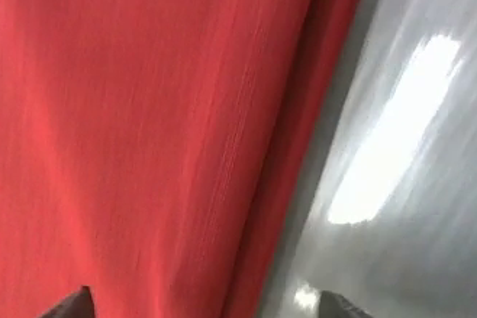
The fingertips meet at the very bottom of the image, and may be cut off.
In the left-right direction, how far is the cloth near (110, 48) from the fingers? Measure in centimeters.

It's 3.3 cm left.

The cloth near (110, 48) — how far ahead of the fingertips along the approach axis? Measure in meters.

Close to 0.094 m.

